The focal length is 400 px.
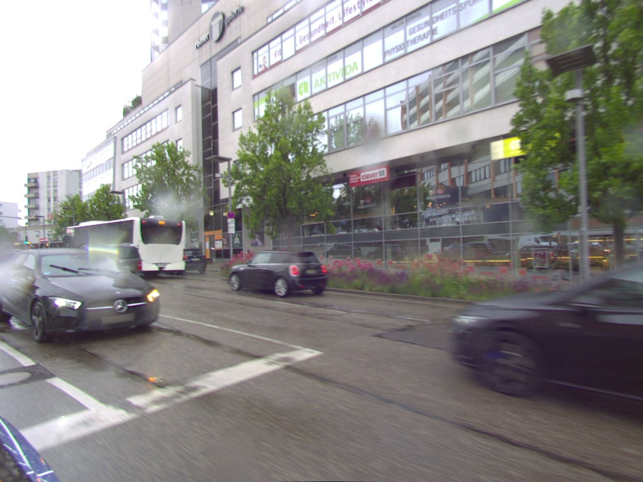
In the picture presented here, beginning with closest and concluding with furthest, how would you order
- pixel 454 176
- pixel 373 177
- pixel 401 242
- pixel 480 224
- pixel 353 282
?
1. pixel 353 282
2. pixel 480 224
3. pixel 454 176
4. pixel 373 177
5. pixel 401 242

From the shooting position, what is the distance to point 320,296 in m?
12.0

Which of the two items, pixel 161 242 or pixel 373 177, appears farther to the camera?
pixel 373 177

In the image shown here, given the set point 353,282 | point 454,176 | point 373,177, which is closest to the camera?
point 353,282

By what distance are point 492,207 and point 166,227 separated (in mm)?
16780

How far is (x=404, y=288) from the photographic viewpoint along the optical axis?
12.0 metres

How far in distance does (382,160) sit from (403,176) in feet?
10.4

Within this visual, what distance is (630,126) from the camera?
10322 mm

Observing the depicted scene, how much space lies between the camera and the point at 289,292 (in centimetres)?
1178

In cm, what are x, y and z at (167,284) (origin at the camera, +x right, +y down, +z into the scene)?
(-730, 199, 1918)

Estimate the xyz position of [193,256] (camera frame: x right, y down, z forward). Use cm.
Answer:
(-710, 87, 2251)

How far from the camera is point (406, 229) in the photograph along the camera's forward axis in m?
24.4

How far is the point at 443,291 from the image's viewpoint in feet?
37.2

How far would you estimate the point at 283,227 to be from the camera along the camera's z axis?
2754 cm

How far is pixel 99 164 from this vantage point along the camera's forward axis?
62600 mm

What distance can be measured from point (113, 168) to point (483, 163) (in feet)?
175

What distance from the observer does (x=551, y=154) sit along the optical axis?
14.6m

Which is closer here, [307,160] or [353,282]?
[353,282]

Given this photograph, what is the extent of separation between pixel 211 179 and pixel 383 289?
34.7 meters

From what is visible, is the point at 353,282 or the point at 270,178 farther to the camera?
the point at 270,178

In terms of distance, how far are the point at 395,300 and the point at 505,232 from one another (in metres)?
10.8

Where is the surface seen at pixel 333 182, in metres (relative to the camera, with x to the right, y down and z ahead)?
(0.80, -3.64, 25.64)

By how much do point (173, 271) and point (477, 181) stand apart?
54.2ft
